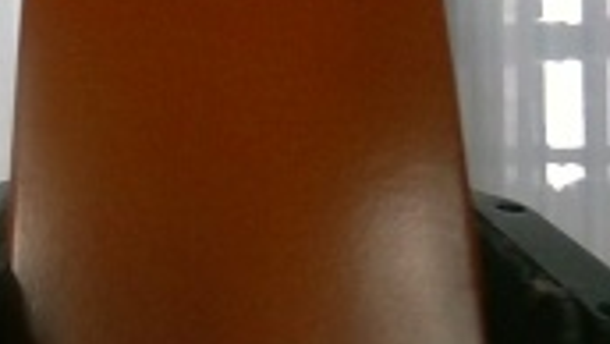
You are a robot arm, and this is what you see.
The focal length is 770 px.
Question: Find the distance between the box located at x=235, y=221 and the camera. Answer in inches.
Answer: 3.2in

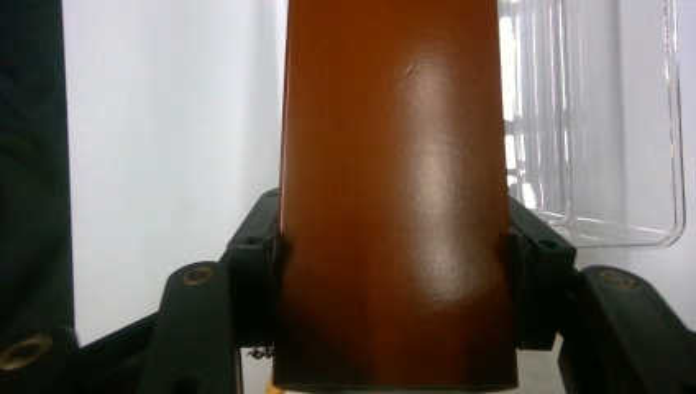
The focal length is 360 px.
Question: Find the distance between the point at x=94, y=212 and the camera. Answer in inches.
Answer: 9.3in

